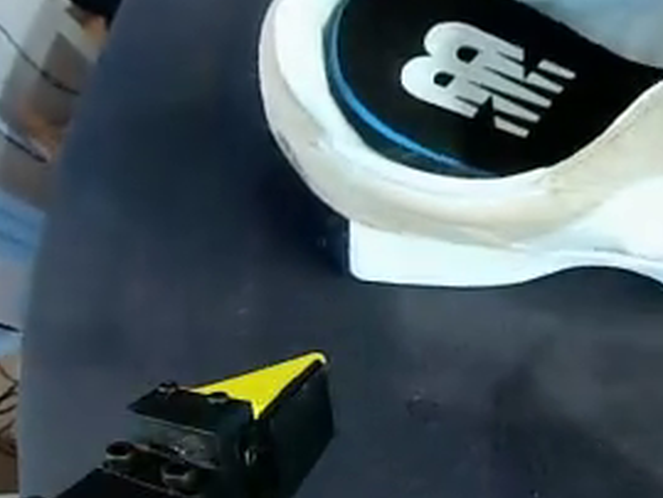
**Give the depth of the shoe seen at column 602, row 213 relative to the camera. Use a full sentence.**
The z-distance from the camera to the shoe seen at column 602, row 213 is 127 mm.

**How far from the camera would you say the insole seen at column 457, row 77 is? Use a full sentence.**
The estimated depth of the insole seen at column 457, row 77 from the camera is 139 mm.

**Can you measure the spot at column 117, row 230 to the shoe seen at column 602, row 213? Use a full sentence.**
Between the spot at column 117, row 230 and the shoe seen at column 602, row 213, the distance is 258 mm.

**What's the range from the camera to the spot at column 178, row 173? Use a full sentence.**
The photo places the spot at column 178, row 173 at a depth of 281 mm.

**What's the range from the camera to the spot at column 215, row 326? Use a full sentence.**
The spot at column 215, row 326 sits 249 mm from the camera.

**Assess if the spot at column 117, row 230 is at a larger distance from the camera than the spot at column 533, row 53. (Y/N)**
Y

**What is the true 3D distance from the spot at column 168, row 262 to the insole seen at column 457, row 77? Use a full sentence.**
The direct distance between the spot at column 168, row 262 and the insole seen at column 457, row 77 works out to 187 mm.

